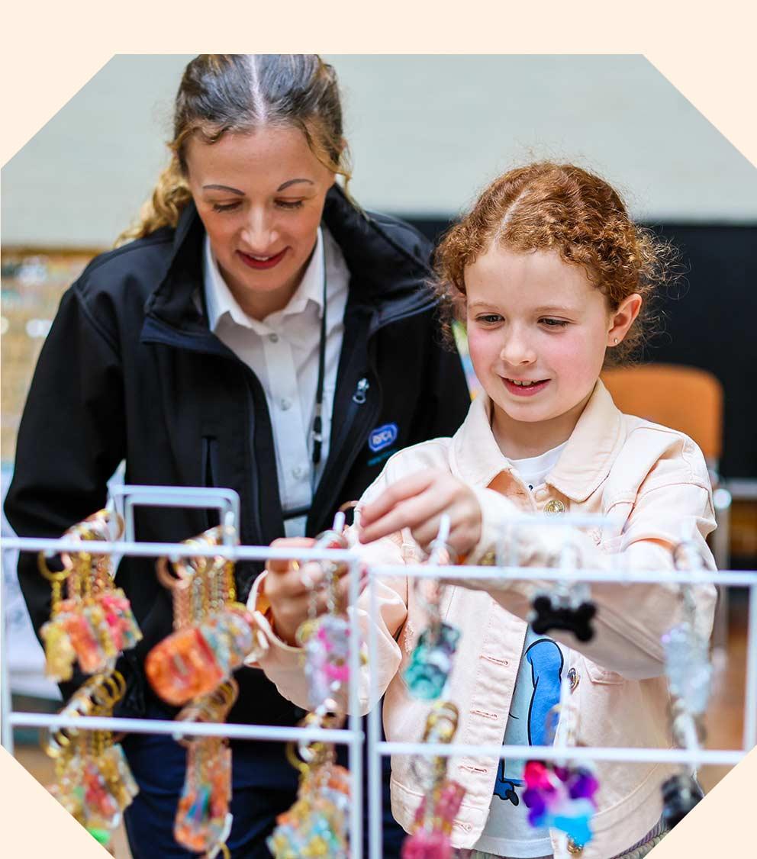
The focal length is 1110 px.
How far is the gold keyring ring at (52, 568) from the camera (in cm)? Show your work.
Endpoints: (38, 566), (71, 566)
True size ≈ 3.4 cm
Apparent size = 71 - 38 = 33 px
Depth = focal length · true size / apparent size = 1110 · 3.4 / 33 = 114.4 cm
